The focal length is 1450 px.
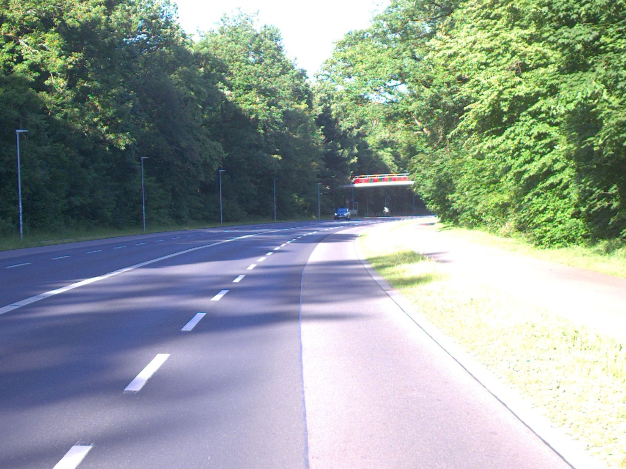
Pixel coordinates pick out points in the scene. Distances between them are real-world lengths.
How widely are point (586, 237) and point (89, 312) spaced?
83.8ft

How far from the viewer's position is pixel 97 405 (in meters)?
11.7

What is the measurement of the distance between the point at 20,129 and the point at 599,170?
4226 centimetres

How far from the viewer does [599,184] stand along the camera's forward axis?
36.9m

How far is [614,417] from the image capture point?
10949 mm

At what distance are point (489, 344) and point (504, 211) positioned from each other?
52.3m

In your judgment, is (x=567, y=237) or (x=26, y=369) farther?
(x=567, y=237)

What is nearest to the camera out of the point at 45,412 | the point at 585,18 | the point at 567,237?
the point at 45,412

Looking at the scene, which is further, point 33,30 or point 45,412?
point 33,30

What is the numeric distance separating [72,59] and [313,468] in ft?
218

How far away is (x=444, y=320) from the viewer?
68.8 ft

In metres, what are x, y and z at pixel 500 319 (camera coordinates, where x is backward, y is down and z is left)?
(-19.85, 1.16, -2.56)

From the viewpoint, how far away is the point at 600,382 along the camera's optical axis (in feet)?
42.9

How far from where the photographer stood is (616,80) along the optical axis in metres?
28.4

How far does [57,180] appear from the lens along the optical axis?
76907 mm

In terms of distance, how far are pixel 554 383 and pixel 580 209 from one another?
1275 inches

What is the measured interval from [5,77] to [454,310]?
55.7 m

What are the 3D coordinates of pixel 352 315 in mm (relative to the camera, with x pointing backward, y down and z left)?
(-21841, 1215, -599)

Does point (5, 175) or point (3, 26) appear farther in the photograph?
point (5, 175)

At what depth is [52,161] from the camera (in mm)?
73762

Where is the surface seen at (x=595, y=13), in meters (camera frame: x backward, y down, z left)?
(-29.56, -4.47, -5.75)

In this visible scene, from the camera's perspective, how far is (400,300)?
25799 millimetres

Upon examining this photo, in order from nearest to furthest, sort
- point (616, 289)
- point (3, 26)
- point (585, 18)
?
point (616, 289), point (585, 18), point (3, 26)
